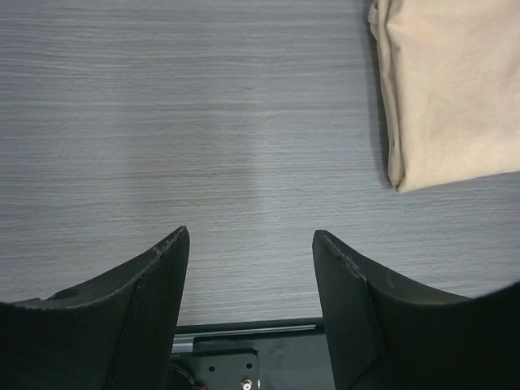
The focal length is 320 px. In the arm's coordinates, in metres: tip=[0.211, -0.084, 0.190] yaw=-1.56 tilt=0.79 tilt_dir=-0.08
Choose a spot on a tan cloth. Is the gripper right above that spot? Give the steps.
Tan cloth: at (448, 52)
Going straight down, the gripper lands at: (239, 198)
Error right in the image: about 0.207 m
Error up in the image: about 0.144 m
Image right, in the arm's axes = (cos(yaw), sin(yaw)) = (cos(-1.56), sin(-1.56)) = (0.011, -1.000)
Image up, in the arm's axes = (-sin(yaw), cos(yaw)) = (1.000, 0.011)
Move = error right * image right + error up * image up = 0.207 * (0.011, -1.000) + 0.144 * (1.000, 0.011) = (0.146, -0.205) m
New position = tip + move = (0.211, -0.084) + (0.146, -0.205) = (0.357, -0.289) m
Length of the move = sqrt(0.146^2 + (-0.205)^2) = 0.252 m
Lined up (within 0.02 m)? 0.252 >= 0.02, so no
